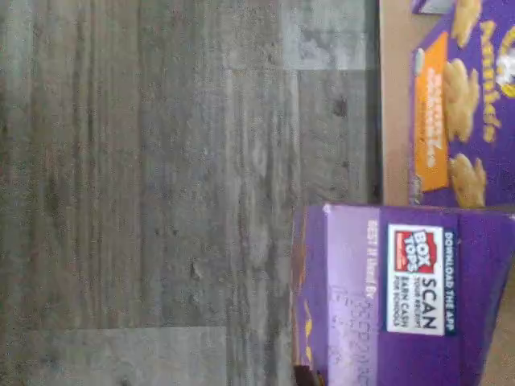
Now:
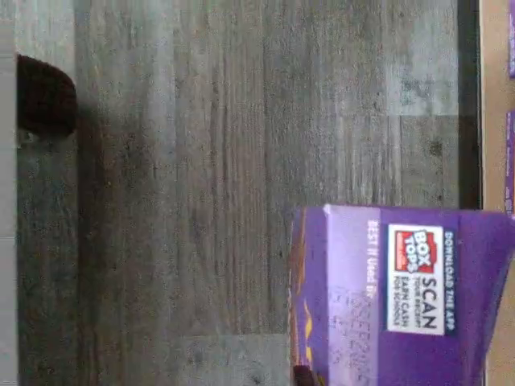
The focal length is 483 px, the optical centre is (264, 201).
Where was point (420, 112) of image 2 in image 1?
[322, 65]
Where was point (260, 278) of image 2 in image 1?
[131, 260]
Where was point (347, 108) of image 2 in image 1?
[237, 60]
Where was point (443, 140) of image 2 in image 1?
[348, 98]
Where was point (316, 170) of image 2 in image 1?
[200, 132]
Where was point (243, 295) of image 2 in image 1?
[110, 281]
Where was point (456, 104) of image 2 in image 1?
[363, 57]
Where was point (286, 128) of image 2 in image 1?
[165, 82]
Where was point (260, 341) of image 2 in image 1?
[129, 336]
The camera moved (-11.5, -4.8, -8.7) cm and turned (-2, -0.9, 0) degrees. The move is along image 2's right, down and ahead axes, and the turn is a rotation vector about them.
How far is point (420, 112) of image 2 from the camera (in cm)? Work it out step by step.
Match in image 1: (322, 65)
Lens distortion: small
With the camera's turn undone = (322, 65) rotated by (2, 0.9, 0) degrees = (330, 46)
Shift in x = 330 - 420 = -90 px
Pixels from centre = 330 - 264 = 66 px
Depth = (focal length * move right - pixels from centre * move ahead) / shift = (483 * (-11.5) - 66 * (-8.7)) / (-90) = (-5554.5 - (-574.2)) / (-90) = -4980.3 / (-90) = 55.3 cm
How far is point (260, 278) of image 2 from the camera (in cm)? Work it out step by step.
Match in image 1: (131, 260)
Lens distortion: small
With the camera's turn undone = (131, 260) rotated by (2, 0.9, 0) degrees = (140, 243)
Shift in x = 140 - 260 = -120 px
Pixels from centre = 140 - 264 = -124 px
Depth = (focal length * move right - pixels from centre * move ahead) / shift = (483 * (-11.5) - (-124) * (-8.7)) / (-120) = (-5554.5 - 1078.8) / (-120) = -6633.3 / (-120) = 55.3 cm
